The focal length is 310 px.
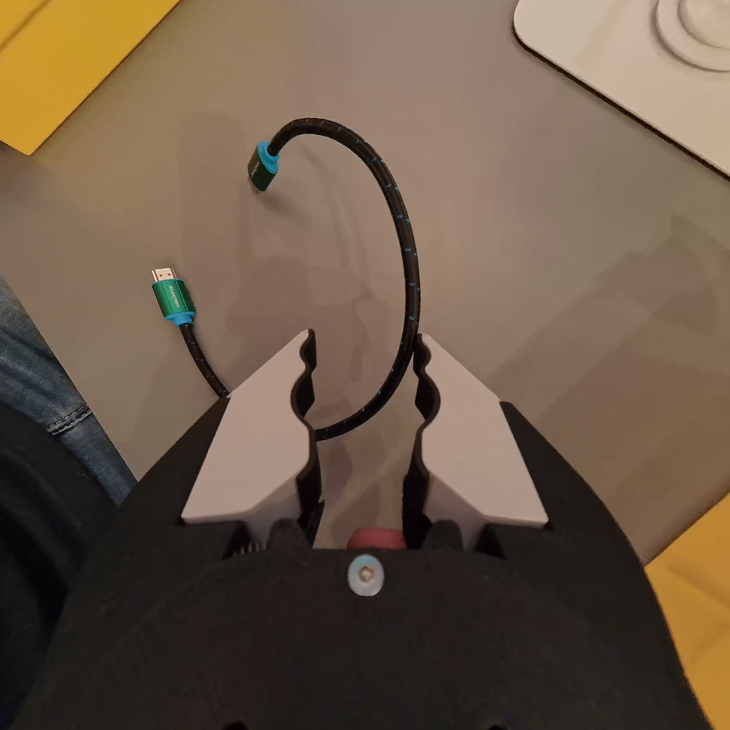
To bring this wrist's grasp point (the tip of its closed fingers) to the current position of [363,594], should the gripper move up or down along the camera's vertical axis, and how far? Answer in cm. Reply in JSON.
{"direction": "down", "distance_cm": 5.1}

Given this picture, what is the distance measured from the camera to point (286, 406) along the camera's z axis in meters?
0.089

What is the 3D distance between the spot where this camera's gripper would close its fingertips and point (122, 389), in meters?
0.195

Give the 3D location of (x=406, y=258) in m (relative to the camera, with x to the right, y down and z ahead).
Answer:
(0.018, -0.047, 0.136)

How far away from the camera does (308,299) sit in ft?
0.704

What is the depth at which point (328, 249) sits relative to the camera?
0.713 ft

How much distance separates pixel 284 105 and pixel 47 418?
0.317 metres

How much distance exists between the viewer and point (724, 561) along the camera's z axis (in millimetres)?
137

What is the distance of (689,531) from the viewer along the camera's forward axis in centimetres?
16.2

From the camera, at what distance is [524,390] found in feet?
0.616

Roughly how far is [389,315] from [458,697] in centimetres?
18.3

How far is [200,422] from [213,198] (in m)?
0.221

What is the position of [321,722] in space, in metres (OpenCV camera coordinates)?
(-0.005, 0.043, 0.036)

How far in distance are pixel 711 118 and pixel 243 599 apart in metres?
0.331

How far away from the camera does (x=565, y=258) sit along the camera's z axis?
0.638ft

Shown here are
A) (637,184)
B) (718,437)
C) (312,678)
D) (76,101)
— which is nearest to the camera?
(312,678)

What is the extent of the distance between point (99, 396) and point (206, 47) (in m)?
0.295

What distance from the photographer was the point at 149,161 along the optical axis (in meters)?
0.247

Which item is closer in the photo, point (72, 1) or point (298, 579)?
point (298, 579)

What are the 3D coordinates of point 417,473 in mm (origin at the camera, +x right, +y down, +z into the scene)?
(13, 26, 74)

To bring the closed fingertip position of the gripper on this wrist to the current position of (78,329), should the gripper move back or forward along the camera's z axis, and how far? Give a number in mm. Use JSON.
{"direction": "forward", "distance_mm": 83}

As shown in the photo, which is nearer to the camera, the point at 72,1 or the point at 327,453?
the point at 327,453

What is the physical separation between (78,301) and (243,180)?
160 millimetres

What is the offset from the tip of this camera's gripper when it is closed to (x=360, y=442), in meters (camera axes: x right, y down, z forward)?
(-0.003, 0.065, 0.045)

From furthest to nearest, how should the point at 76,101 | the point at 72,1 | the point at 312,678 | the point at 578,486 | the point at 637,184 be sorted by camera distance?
the point at 76,101, the point at 72,1, the point at 637,184, the point at 578,486, the point at 312,678

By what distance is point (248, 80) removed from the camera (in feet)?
0.802
